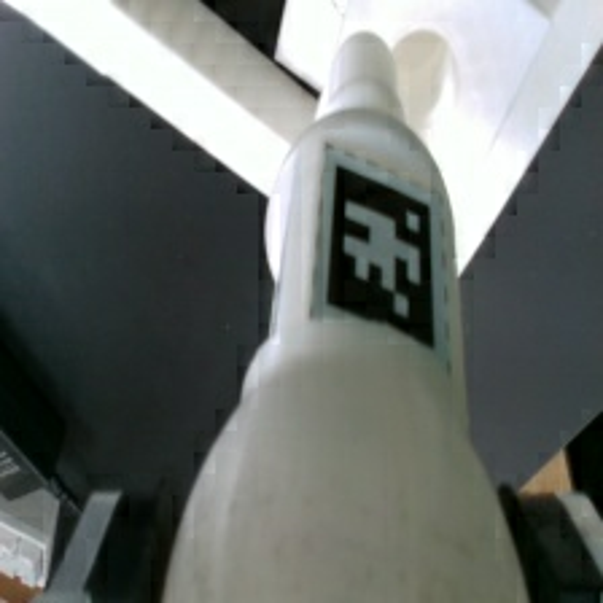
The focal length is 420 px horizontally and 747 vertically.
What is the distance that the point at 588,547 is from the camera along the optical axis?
79 mm

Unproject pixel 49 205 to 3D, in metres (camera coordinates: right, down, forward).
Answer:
(-0.154, -0.031, 0.256)

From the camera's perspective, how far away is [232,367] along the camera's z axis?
30.2 cm

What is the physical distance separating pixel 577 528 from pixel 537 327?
201 mm

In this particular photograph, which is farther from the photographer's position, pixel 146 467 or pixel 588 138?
pixel 146 467

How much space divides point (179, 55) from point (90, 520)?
126 mm

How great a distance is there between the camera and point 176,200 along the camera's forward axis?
0.246m

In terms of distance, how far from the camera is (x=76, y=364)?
31.7 cm

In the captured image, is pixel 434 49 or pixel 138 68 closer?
pixel 434 49

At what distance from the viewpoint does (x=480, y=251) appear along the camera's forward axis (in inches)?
9.48

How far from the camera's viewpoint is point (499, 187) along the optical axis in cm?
18.6

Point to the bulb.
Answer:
[362, 351]

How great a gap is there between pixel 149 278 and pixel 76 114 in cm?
7.0

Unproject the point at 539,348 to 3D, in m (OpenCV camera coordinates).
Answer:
(0.147, 0.018, 0.268)

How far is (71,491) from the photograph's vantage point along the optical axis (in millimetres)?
394

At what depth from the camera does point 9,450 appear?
0.314 meters

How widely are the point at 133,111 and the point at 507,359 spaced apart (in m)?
0.239

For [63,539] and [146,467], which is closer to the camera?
[146,467]
